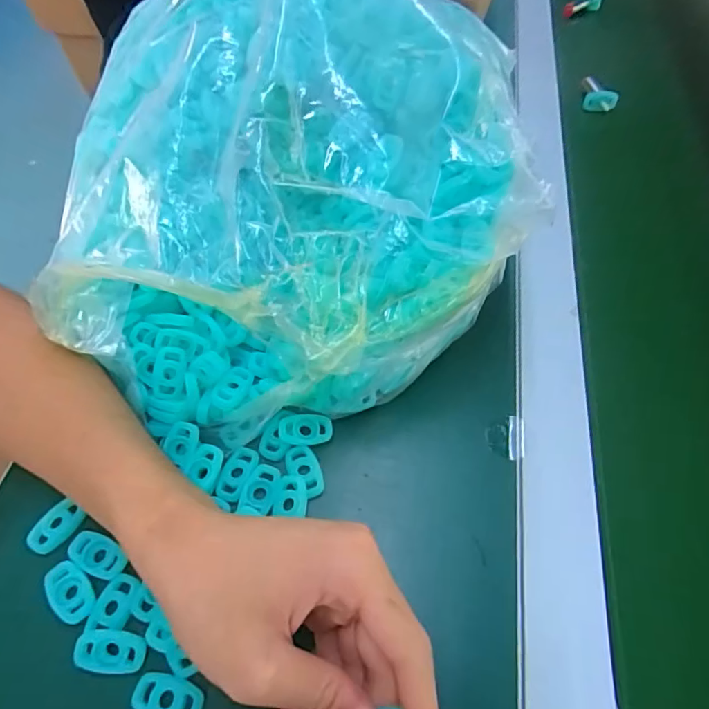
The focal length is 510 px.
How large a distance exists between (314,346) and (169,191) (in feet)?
0.356

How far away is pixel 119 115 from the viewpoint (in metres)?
0.351

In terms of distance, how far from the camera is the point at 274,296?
0.247 meters

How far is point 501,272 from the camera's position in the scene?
32.7cm

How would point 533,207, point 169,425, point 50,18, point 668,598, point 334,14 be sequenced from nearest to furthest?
point 533,207
point 169,425
point 334,14
point 668,598
point 50,18

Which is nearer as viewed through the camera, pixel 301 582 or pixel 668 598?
pixel 301 582

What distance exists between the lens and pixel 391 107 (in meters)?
0.333

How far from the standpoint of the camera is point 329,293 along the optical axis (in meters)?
0.263

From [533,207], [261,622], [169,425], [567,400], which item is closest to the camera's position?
[261,622]

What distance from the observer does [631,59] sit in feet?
2.872

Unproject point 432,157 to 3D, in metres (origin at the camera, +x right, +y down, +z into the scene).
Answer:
(0.051, -0.130, 0.333)

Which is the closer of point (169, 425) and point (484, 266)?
point (484, 266)

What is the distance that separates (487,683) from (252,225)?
0.935 ft

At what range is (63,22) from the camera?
4.774 ft

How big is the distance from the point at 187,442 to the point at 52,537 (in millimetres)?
86

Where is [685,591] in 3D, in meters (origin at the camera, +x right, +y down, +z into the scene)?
(0.560, 0.400, 0.853)

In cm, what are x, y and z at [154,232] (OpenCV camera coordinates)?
(-10.1, -6.2, 25.7)

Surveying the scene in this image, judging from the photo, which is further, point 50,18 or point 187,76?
point 50,18

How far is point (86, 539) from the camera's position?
0.275m

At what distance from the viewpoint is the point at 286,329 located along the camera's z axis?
0.831 ft

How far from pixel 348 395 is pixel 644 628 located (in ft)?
2.836

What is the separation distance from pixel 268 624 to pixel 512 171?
26.6cm

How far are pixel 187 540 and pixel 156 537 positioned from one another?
1.5 cm
